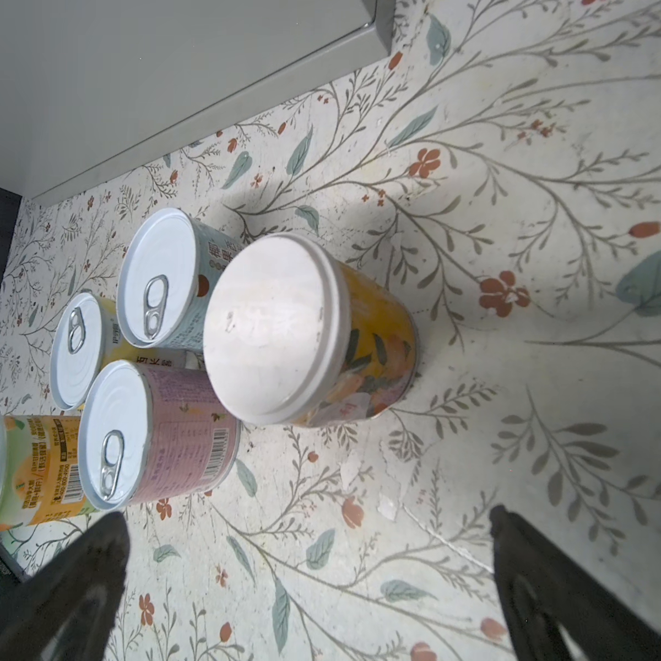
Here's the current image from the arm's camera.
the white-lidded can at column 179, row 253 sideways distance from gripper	6.9 centimeters to the left
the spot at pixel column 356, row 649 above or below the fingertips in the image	below
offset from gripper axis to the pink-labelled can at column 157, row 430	7.6 centimeters to the left / 4.2 centimeters down
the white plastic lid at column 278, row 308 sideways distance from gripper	1.0 centimeters to the left
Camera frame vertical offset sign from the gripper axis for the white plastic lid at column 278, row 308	up
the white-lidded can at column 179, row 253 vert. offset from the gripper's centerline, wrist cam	2.9 centimeters up
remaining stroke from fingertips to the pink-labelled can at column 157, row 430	8.3 centimeters
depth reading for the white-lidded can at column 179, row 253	19.8 centimeters
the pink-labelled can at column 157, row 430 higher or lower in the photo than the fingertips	higher
